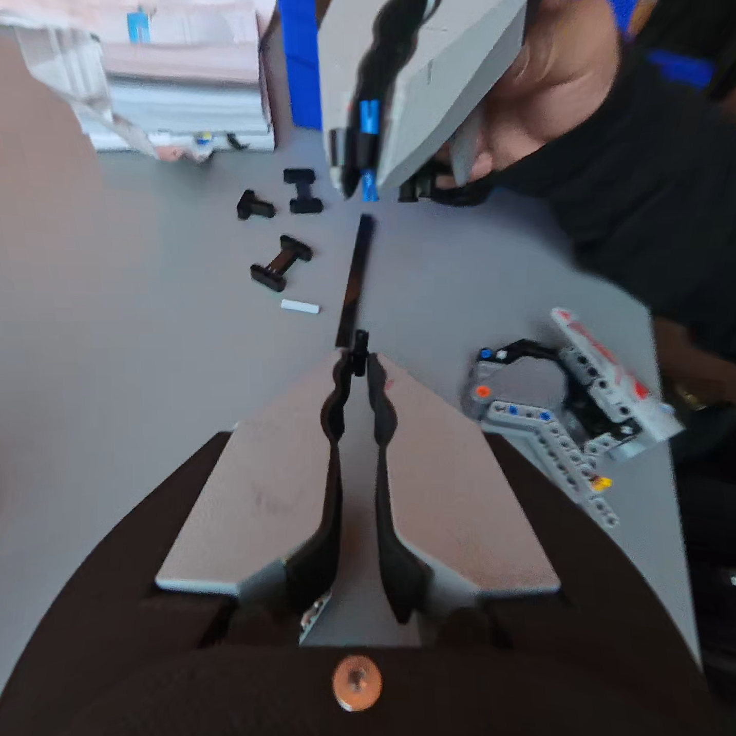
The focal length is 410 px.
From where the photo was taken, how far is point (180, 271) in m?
0.26

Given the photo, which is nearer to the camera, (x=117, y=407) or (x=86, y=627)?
(x=86, y=627)

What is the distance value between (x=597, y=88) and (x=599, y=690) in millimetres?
230

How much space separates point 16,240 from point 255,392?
0.592 ft

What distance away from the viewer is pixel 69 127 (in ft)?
1.03

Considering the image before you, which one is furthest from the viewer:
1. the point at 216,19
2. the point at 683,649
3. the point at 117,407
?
the point at 216,19

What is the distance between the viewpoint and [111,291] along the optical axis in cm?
24.7

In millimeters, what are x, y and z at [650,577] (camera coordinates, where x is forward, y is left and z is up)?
(206, -144, -108)

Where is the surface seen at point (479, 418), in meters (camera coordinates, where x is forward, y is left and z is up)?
(0.234, -0.063, -0.030)

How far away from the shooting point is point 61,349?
224 mm

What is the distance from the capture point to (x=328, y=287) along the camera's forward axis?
10.76 inches

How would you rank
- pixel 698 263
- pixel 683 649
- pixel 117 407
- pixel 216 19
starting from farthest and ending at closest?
pixel 216 19, pixel 698 263, pixel 117 407, pixel 683 649

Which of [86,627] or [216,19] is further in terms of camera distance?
[216,19]

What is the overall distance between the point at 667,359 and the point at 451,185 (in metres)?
1.03

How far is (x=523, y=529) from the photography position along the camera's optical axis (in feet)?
0.23

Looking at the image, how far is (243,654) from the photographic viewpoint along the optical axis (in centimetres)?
5.0

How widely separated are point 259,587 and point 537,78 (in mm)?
208

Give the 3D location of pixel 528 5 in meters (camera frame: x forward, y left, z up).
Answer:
(0.120, -0.043, 0.097)

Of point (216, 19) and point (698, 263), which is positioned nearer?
point (698, 263)

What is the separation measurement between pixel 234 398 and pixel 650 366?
0.27 meters

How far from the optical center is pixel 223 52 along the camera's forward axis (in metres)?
0.32

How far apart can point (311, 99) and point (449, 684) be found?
37.9 cm

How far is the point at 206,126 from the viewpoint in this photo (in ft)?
1.02
